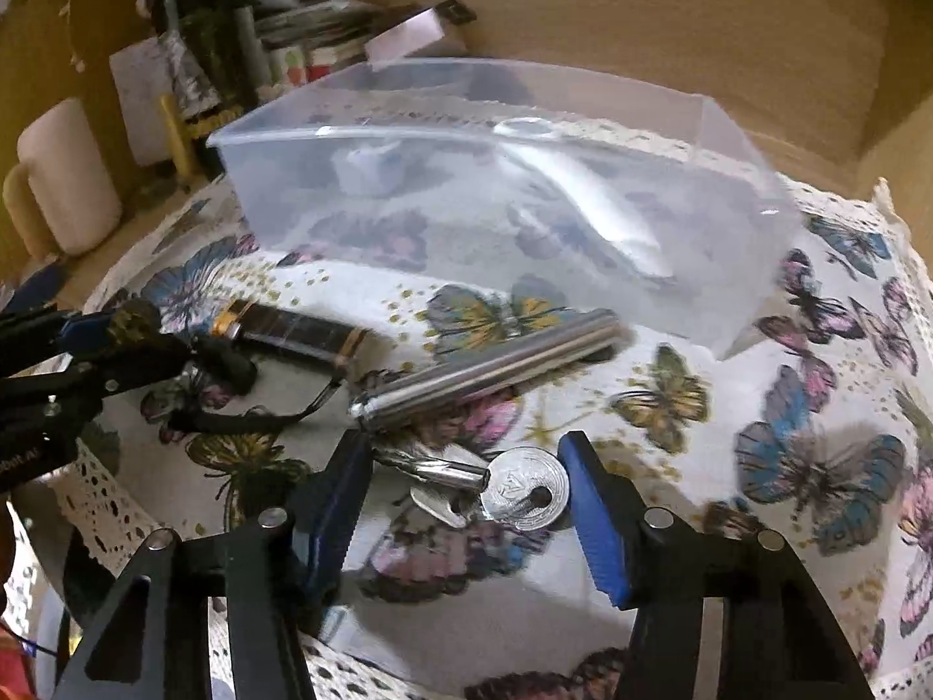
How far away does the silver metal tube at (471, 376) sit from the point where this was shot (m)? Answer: 0.133m
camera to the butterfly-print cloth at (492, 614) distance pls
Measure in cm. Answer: 9.2cm
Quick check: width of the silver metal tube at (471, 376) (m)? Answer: 0.014m
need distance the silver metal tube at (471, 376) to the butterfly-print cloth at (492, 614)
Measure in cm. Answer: 7.6cm
